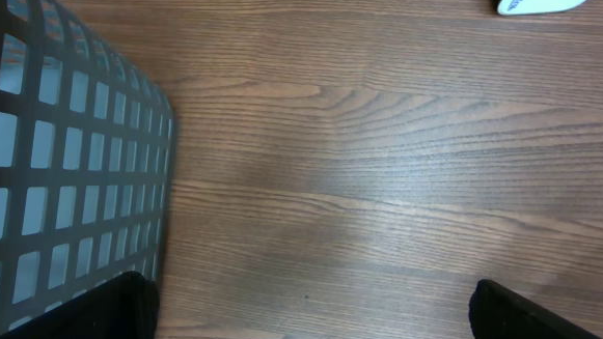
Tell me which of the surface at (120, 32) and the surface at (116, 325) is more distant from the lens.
the surface at (120, 32)
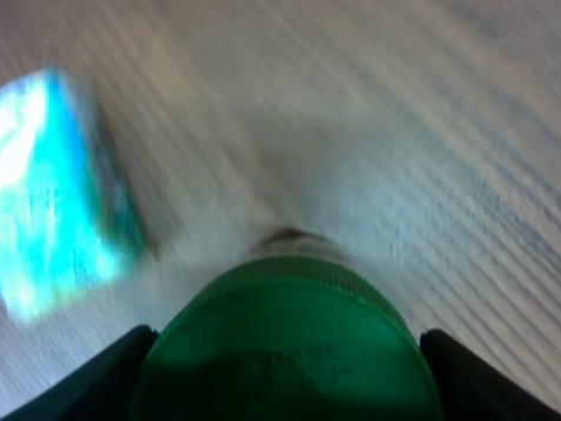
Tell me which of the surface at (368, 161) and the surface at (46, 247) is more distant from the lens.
the surface at (368, 161)
